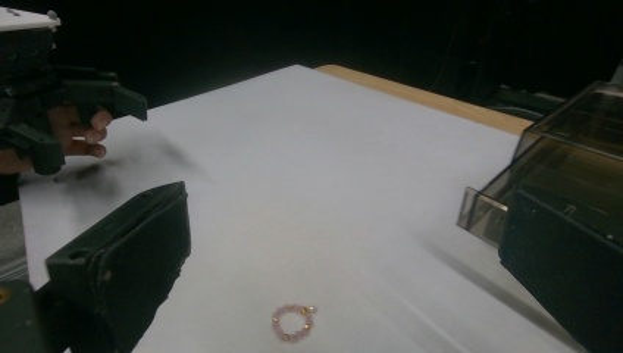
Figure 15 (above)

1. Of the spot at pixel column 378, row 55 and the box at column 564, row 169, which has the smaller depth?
the box at column 564, row 169
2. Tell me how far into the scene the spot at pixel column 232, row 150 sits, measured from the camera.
Maybe 40.9 cm.
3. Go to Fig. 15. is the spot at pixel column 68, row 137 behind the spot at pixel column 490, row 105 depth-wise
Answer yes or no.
no
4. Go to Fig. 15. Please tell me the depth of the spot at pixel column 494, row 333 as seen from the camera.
Looks like 20.4 cm.
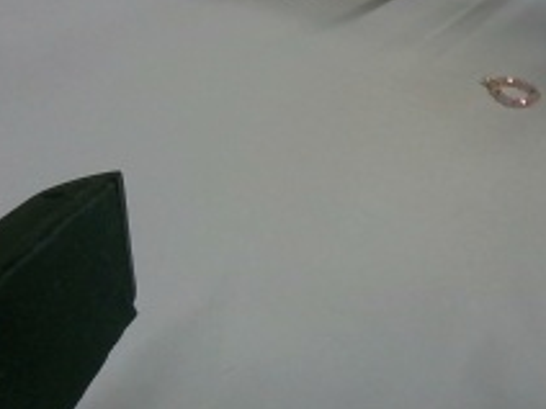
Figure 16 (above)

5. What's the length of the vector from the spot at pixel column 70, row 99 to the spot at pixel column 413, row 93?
~17.4 cm
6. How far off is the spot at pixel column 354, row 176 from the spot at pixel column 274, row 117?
Somewhere around 5.8 cm.
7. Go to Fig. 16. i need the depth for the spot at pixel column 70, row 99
Roughly 29.0 cm.
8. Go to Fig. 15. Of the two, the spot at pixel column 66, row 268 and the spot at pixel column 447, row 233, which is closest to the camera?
The spot at pixel column 66, row 268, I think.
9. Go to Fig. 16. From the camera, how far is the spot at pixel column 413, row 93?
The camera is 28.9 cm from the spot at pixel column 413, row 93.
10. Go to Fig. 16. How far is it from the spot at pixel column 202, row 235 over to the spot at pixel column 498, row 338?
The distance is about 11.1 cm.
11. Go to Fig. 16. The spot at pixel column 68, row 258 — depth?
About 8.1 cm from the camera.
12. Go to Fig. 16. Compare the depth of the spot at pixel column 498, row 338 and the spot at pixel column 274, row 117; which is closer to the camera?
The spot at pixel column 498, row 338 is in front.
